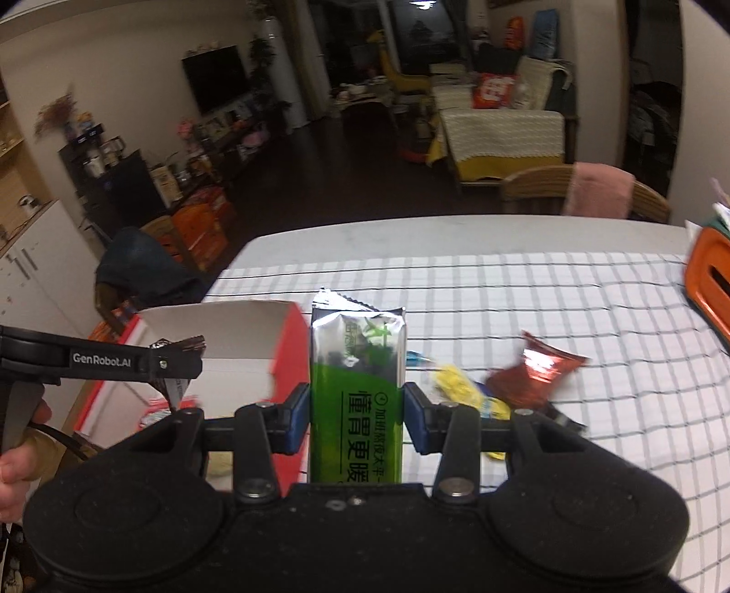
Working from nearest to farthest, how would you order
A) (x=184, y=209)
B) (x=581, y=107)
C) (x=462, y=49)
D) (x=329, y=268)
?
(x=329, y=268) → (x=581, y=107) → (x=184, y=209) → (x=462, y=49)

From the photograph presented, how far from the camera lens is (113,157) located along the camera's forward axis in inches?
64.06

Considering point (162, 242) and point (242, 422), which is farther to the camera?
point (162, 242)

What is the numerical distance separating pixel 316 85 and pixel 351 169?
2.397 m

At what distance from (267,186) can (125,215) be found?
1.325 metres

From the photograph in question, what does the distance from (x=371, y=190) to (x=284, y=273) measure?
6.094 feet

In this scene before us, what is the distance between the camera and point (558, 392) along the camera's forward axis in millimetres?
329

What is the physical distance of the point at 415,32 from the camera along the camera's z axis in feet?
10.724

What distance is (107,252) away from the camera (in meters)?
0.810

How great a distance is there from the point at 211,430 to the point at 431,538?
2.66 inches

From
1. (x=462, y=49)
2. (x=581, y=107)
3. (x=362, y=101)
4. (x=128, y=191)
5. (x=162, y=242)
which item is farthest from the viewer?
(x=462, y=49)

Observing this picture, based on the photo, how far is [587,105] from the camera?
1353mm

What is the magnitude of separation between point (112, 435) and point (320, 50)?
495.4cm

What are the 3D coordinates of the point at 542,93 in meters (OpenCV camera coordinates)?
(1.053, -1.238, 1.427)

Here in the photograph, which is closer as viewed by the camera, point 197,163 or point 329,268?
point 329,268

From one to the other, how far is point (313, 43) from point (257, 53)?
2.662 feet

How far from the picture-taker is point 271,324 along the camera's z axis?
0.397 metres

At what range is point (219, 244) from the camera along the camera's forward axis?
2.148 m

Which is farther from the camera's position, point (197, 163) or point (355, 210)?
point (197, 163)

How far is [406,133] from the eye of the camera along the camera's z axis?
296.8cm

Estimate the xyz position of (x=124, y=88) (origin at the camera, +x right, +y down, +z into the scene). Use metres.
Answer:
(-1.853, -1.778, 1.782)

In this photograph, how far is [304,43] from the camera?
3.494 meters

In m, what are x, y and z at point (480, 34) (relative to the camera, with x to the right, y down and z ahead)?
(1.541, -3.459, 2.989)
